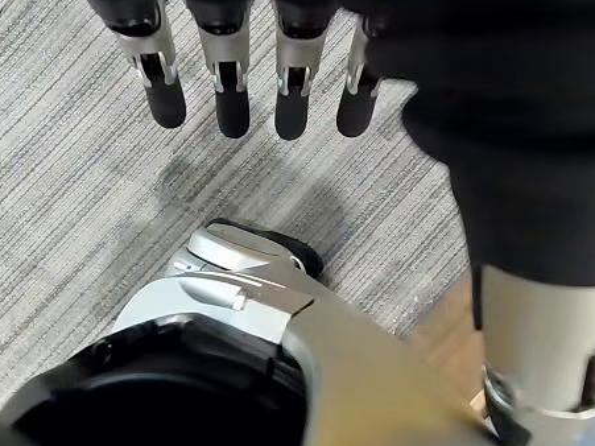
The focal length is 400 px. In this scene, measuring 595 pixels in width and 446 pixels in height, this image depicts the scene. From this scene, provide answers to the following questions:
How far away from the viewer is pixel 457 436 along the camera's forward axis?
12.5 centimetres

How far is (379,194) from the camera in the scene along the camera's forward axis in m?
0.57

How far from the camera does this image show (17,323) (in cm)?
53.6

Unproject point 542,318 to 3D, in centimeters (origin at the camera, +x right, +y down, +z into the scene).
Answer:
(5.3, 2.1, 9.0)

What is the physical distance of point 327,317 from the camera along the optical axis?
0.619 ft

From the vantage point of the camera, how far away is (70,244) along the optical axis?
0.54m

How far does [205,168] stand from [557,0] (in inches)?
20.62

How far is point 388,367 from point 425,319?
473mm

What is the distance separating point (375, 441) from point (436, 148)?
8.9 centimetres

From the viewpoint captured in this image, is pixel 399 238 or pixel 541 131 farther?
pixel 399 238

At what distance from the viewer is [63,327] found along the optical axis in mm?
543

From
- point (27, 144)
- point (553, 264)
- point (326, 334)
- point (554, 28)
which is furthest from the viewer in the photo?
point (27, 144)

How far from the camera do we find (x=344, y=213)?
0.57 m

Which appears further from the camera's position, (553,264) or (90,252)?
(90,252)

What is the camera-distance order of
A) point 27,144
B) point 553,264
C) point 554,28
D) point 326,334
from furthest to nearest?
point 27,144 > point 326,334 > point 553,264 > point 554,28

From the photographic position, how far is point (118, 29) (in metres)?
0.14

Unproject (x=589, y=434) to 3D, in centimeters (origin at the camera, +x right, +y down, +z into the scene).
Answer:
(29.0, 21.2, 41.0)

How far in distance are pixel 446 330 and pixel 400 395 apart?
0.50 m

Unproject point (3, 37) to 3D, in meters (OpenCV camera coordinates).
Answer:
(-0.385, -0.242, 0.519)

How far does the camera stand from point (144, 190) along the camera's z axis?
0.54 m

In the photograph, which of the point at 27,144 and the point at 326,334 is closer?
the point at 326,334

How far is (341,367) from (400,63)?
0.366ft

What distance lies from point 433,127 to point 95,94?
56.6 cm
